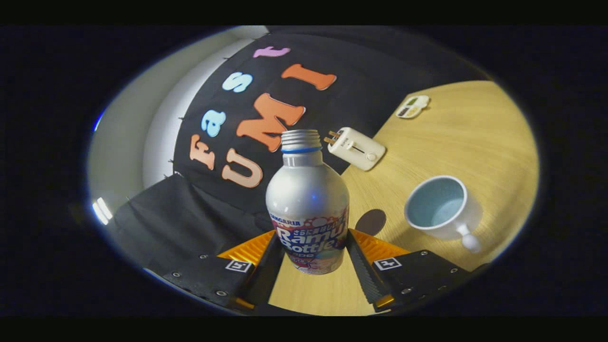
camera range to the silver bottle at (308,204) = 9.9 centimeters
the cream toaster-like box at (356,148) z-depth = 49.6 centimeters
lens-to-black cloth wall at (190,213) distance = 106.9 centimeters
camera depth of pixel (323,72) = 62.1 centimeters
